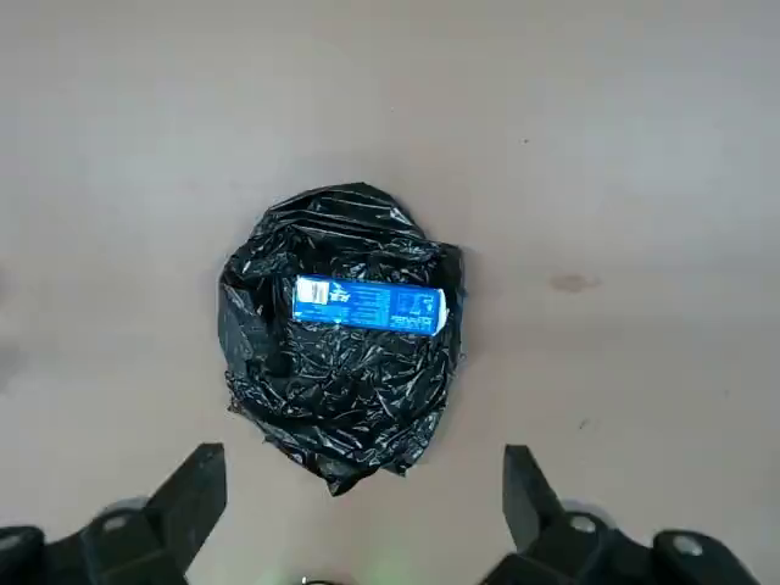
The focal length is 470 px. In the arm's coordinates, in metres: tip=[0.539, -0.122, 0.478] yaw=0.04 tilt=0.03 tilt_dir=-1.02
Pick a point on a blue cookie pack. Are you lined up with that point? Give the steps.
Blue cookie pack: at (369, 305)
Spot straight below the gripper: (385, 287)
Error right in the image: about -0.019 m
Error up in the image: about -0.021 m
Image right, in the arm's axes = (cos(yaw), sin(yaw)) = (cos(0.04), sin(0.04)) = (0.999, 0.040)
Image up, in the arm's axes = (-sin(yaw), cos(yaw)) = (-0.040, 0.999)
Move = error right * image right + error up * image up = -0.019 * (0.999, 0.040) + (-0.021) * (-0.040, 0.999) = (-0.018, -0.022) m
Target = tip + move = (0.539, -0.122) + (-0.018, -0.022) = (0.521, -0.144) m
Distance to move = sqrt((-0.018)^2 + (-0.022)^2) = 0.028 m
Lined up (within 0.02 m)? 0.028 >= 0.02, so no
